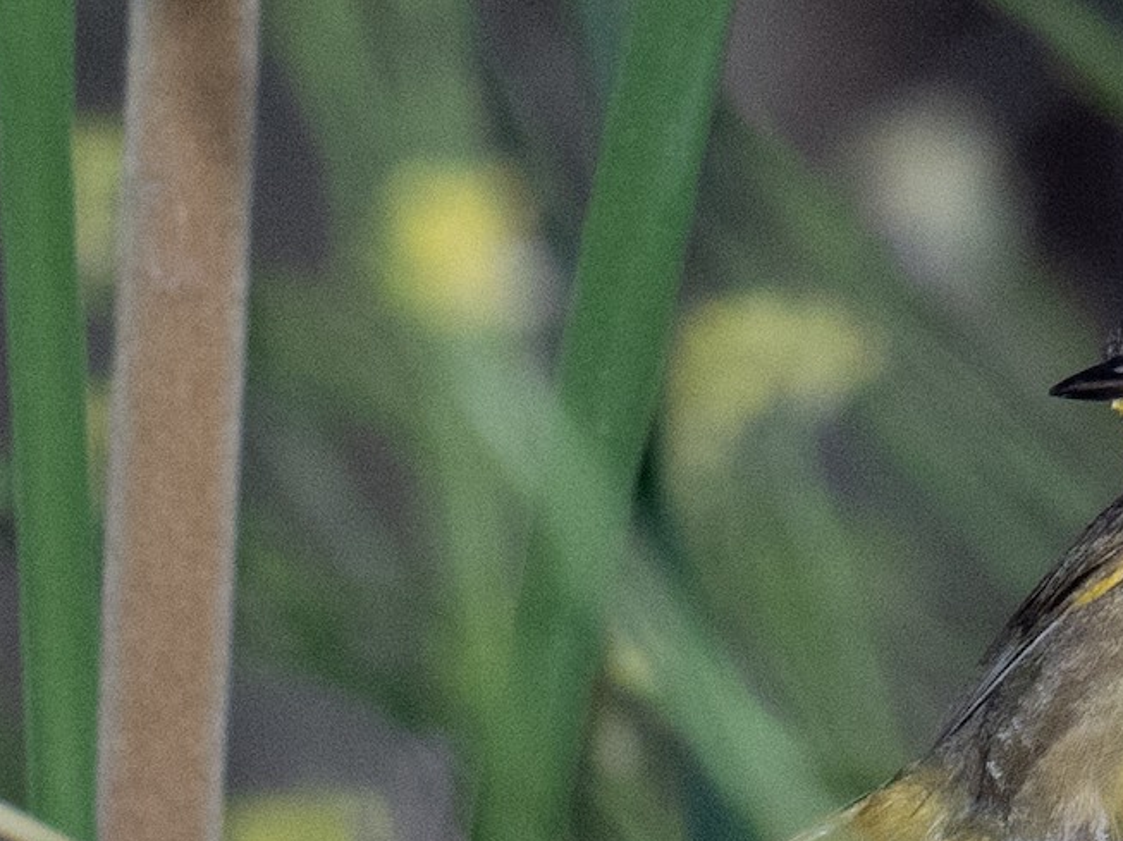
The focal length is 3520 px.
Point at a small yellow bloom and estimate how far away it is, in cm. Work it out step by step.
Location: (759, 368)
Edge pixels: (668, 417), (859, 319)
Apparent span = sqrt((859 - 668)^2 + (417 - 319)^2) = 215 px
Actual span ≈ 3.0 cm
Distance = focal length * actual span / apparent span = 3520 * 3.0 / 215 = 49.1 cm
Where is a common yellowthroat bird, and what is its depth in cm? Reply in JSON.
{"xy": [1079, 690], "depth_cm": 37.7}
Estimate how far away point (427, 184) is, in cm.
51.2
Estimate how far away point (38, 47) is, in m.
0.293
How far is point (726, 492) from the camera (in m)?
0.515
